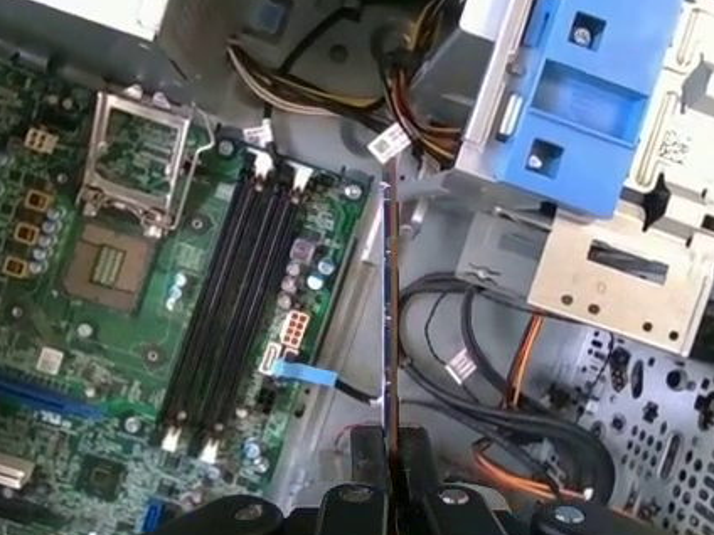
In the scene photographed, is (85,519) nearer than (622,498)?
No

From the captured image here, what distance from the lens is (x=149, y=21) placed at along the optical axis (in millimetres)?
210

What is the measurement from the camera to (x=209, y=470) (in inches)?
14.04

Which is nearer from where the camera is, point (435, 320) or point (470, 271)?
point (470, 271)

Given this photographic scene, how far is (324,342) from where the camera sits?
0.375 m

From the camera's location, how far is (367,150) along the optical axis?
369mm

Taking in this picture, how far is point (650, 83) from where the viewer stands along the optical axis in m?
0.215

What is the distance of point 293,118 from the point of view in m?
0.362

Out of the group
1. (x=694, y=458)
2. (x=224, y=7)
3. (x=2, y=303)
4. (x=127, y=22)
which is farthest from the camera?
(x=2, y=303)

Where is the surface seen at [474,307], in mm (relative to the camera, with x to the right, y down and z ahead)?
(66, 22, 377)

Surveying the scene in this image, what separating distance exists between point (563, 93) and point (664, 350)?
0.095 meters

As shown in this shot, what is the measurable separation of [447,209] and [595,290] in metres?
0.150

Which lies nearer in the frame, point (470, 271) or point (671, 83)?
point (671, 83)

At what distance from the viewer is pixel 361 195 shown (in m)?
0.363

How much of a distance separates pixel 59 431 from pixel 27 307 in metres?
0.069

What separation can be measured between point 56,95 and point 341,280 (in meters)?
0.181

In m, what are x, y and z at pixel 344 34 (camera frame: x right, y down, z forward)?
(-0.007, -0.129, 0.363)

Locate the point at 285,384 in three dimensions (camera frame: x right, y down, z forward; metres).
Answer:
(-0.039, 0.063, 0.364)

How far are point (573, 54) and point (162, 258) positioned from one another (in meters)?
0.233

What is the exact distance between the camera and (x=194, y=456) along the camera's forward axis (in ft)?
1.141

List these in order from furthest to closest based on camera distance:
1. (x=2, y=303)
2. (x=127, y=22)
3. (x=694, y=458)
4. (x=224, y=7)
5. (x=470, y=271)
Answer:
(x=2, y=303), (x=470, y=271), (x=224, y=7), (x=694, y=458), (x=127, y=22)

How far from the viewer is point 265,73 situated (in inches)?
13.55

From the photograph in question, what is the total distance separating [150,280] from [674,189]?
256 millimetres
